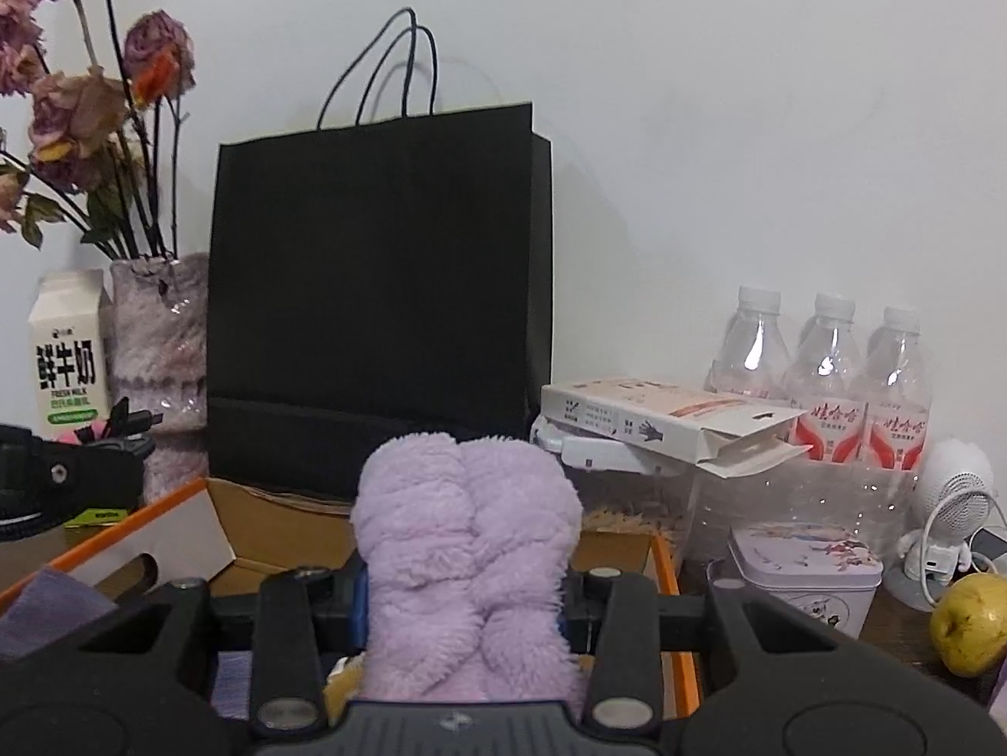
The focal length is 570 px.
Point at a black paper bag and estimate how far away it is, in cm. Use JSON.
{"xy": [381, 265], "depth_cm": 36.0}
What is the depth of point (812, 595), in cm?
29.7
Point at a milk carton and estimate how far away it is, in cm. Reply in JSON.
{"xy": [70, 317], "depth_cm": 41.5}
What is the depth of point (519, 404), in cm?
34.6
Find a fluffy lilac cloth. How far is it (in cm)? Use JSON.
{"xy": [466, 531], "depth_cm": 11.4}
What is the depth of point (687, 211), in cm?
39.8
